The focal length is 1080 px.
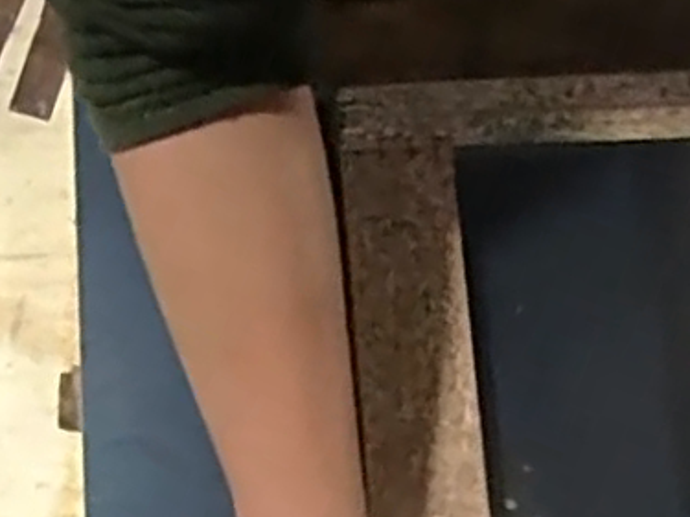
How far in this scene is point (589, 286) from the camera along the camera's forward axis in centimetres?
50.5

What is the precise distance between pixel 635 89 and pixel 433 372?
0.537 feet

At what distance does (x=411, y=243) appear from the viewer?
0.480 m

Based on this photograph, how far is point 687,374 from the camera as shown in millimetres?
496

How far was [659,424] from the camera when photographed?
19.38 inches

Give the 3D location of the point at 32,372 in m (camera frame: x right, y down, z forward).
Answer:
(-0.142, 0.052, 0.479)

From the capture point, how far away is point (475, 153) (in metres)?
0.503

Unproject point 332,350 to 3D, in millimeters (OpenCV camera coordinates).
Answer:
(-5, 32, 372)

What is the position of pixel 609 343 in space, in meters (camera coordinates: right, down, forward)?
(0.117, 0.039, 0.501)

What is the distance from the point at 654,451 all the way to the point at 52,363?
0.270 metres

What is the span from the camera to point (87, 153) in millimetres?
496

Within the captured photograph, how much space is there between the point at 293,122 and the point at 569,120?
0.191 metres

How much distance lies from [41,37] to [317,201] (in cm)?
23.1

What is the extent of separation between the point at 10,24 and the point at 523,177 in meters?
0.257

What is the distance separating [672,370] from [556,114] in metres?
0.125

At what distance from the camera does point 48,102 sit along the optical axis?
1.703 feet

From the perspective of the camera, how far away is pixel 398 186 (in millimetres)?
490

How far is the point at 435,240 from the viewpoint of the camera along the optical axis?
48.1 centimetres
